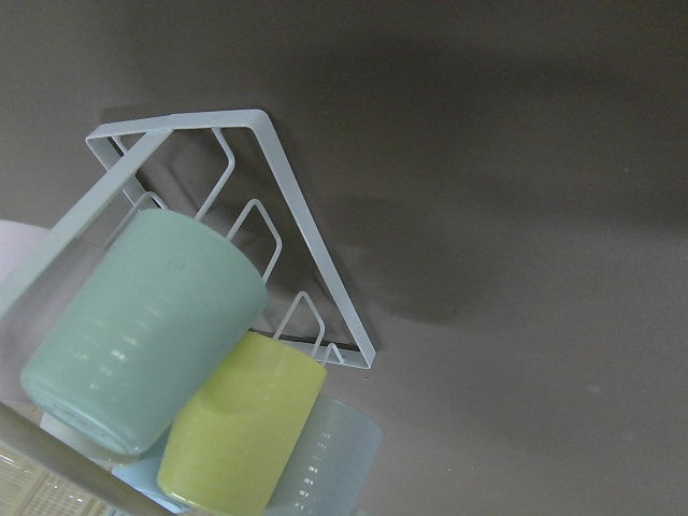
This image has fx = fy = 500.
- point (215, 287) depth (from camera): 8 inches
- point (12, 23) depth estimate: 11 inches
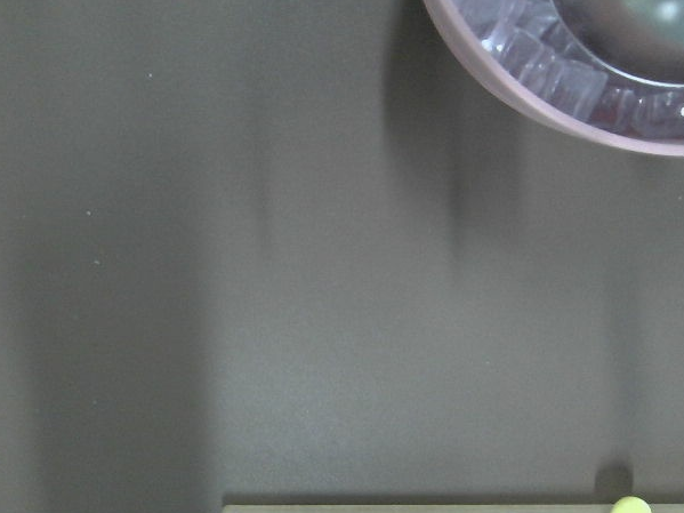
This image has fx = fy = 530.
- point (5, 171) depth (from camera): 10 inches
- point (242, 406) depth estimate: 11 inches
